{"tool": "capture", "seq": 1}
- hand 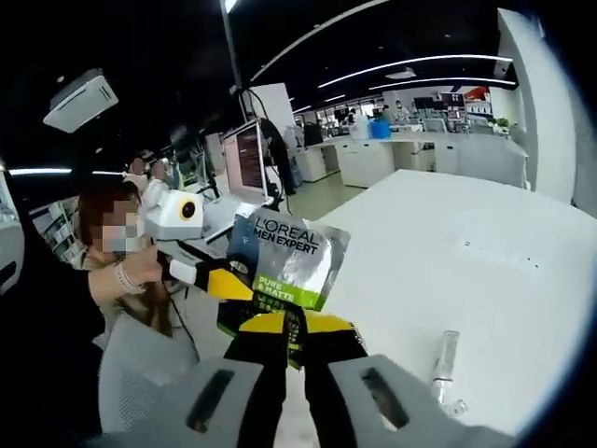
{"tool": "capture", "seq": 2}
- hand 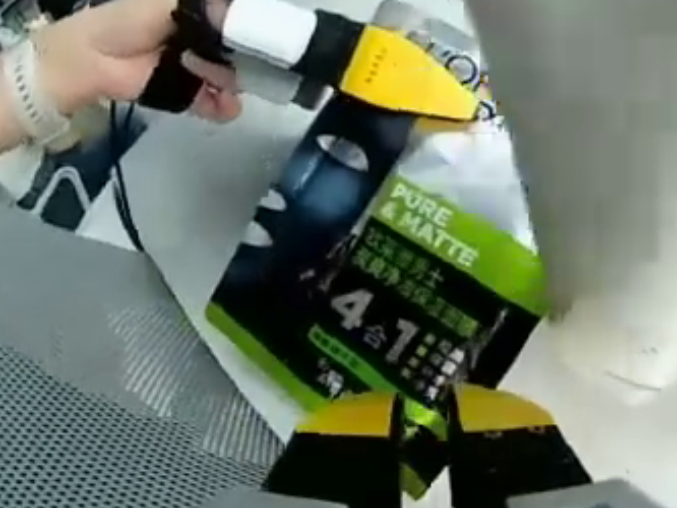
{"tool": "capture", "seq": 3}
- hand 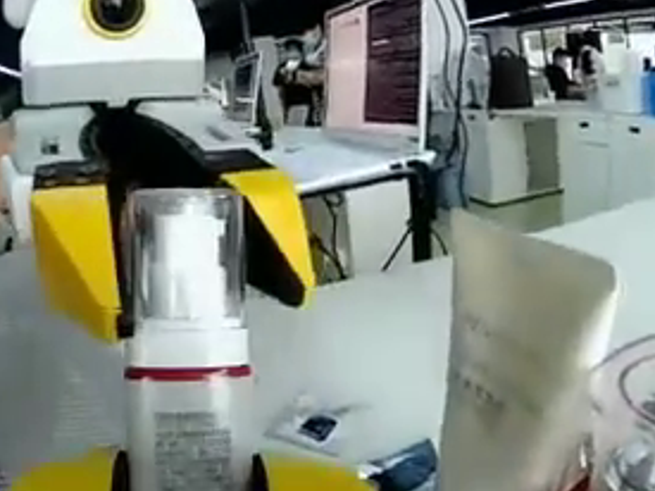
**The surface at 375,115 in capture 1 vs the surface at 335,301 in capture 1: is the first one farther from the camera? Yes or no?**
Yes

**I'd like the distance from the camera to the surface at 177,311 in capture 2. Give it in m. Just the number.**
0.25

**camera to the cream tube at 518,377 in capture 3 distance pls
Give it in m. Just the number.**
0.11

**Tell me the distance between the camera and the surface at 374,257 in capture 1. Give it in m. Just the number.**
0.43

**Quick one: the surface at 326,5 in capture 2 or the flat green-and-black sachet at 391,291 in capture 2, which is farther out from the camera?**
surface at 326,5 in capture 2

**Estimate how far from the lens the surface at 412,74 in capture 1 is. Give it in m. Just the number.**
3.31

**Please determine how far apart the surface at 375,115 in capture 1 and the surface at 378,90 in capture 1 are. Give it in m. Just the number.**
0.79

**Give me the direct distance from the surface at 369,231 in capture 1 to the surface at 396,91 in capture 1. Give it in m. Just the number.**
5.50

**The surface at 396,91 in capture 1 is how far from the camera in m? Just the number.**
3.92

